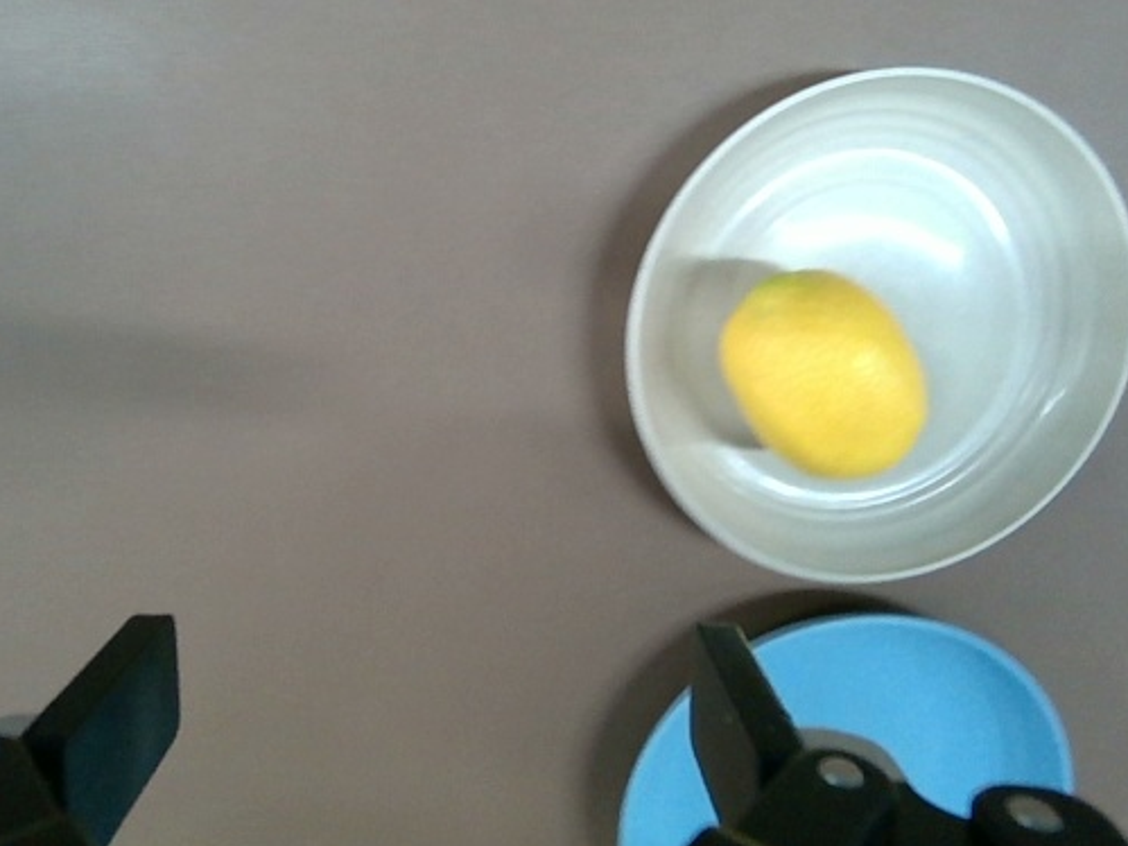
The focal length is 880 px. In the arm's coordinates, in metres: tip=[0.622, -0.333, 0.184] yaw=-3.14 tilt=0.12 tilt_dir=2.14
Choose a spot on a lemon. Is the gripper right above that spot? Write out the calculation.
Lemon: at (826, 372)
Spot straight below the gripper: (435, 404)
Error right in the picture ≈ 0.130 m
Error up in the picture ≈ 0.023 m
Picture right, in the arm's axes = (cos(yaw), sin(yaw)) = (cos(-3.14), sin(-3.14)) = (-1.000, -0.002)
Picture up, in the arm's axes = (-sin(yaw), cos(yaw)) = (0.002, -1.000)
Move = error right × picture right + error up × picture up = 0.130 × (-1.000, -0.002) + 0.023 × (0.002, -1.000) = (-0.130, -0.023) m
New position = tip + move = (0.622, -0.333) + (-0.130, -0.023) = (0.492, -0.356) m
Distance to move = √((-0.130)² + (-0.023)²) = 0.132 m
Lined up (within 0.02 m)? 0.132 ≥ 0.02, so no
